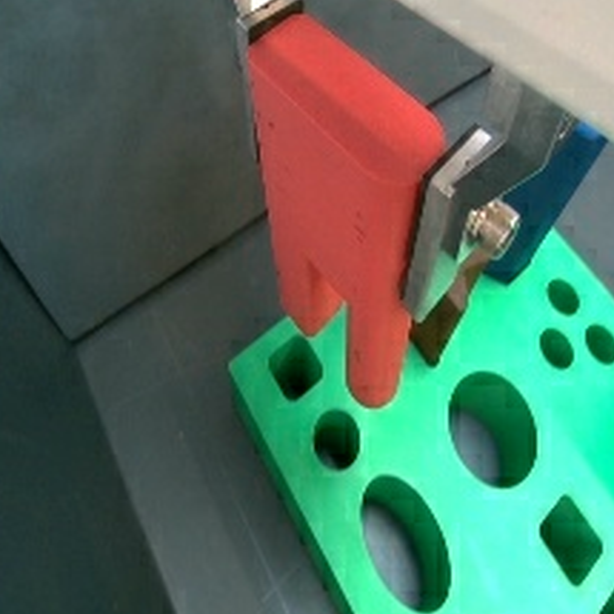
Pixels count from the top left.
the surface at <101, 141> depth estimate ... 11.5in
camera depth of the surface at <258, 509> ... 11.0in
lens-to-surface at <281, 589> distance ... 10.4in
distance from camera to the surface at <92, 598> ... 8.1in
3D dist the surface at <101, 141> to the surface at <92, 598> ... 8.1in
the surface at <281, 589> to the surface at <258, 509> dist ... 1.5in
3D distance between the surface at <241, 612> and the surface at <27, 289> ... 8.0in
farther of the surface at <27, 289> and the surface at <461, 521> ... the surface at <27, 289>
